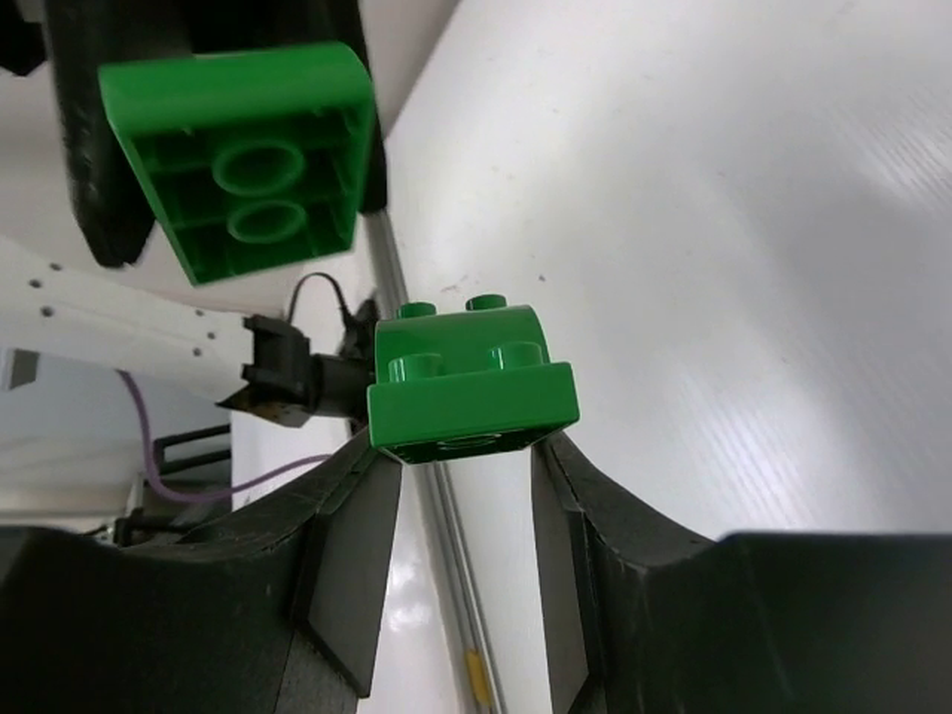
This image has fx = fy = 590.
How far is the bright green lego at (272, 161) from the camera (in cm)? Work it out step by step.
Physical size ≈ 3.1 cm
Edges: (136, 176), (367, 152)
Apparent size = sqrt((367 - 136)^2 + (176 - 152)^2) = 232 px
Distance from the camera = focal length * physical size / apparent size = 590 * 3.1 / 232 = 7.9 cm
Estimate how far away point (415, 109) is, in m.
0.624
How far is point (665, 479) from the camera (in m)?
0.305
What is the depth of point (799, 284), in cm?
26.2
